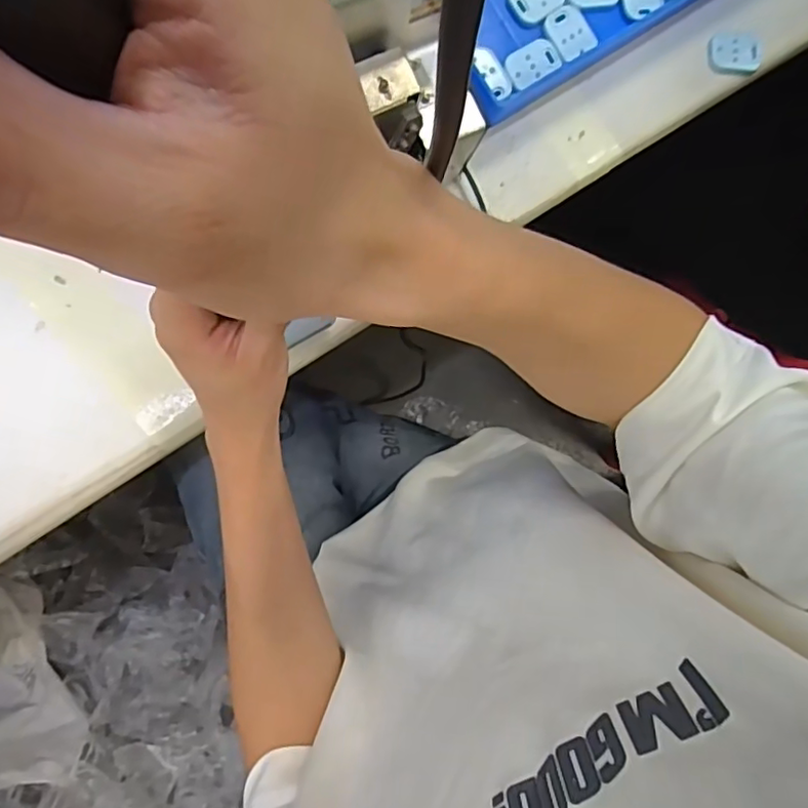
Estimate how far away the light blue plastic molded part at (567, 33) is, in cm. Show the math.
Endpoints: (556, 9), (583, 54)
Actual size ≈ 3.6 cm
Size in pixels = sqrt((583 - 556)^2 + (54 - 9)^2) = 52 px
Focal length ≈ 600 px
Distance from the camera = focal length * actual size / size in pixels = 600 * 3.6 / 52 = 41.5 cm
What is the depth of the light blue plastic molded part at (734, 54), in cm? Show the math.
Endpoints: (707, 54), (761, 54)
Actual size ≈ 3.9 cm
Size in pixels = 761 - 707 = 54 px
Distance from the camera = focal length * actual size / size in pixels = 600 * 3.9 / 54 = 43.3 cm
